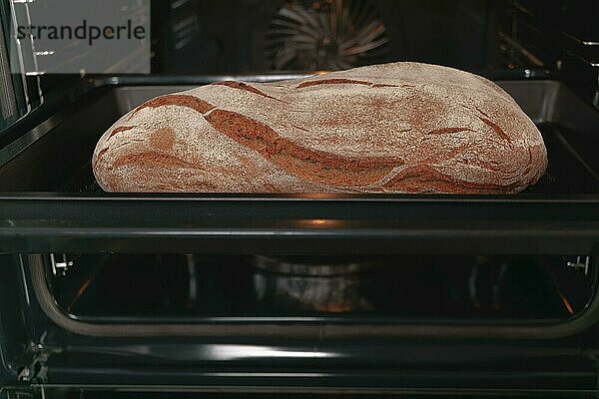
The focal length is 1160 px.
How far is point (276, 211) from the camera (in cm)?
79.2
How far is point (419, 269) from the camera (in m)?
0.949
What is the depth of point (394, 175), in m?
0.884
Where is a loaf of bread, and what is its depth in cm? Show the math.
Location: (327, 138)
Opposite edges: (96, 150), (535, 130)
Size in the image = √((535 - 96)² + (150 - 130)²) = 439 px
Actual size ≈ 34.0 cm
Depth = focal length × actual size / size in the image = 1160 × 34.0 / 439 = 89.8 cm
